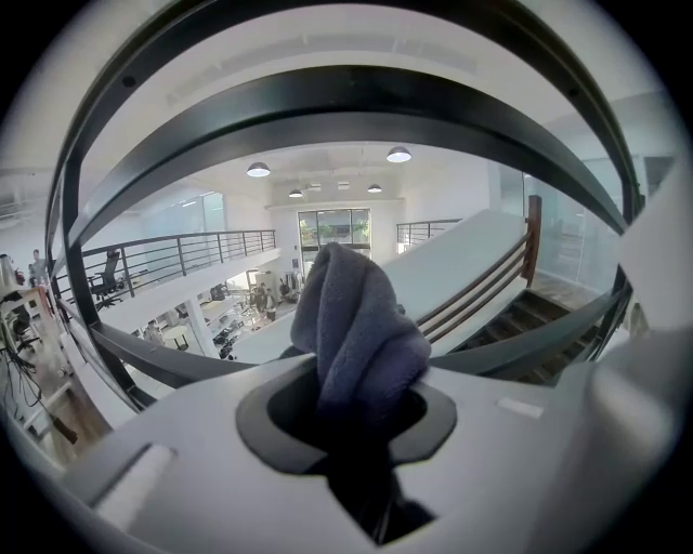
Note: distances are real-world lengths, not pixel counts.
Pixel (414, 225) and pixel (209, 333) are 21.5 feet apart.
The estimated depth of pixel (463, 183) from the camera is 8.4 feet.
Pixel (414, 225) sits 17.3 feet from the camera.
The camera's distance to pixel (362, 150) comes out to 13.8 feet.
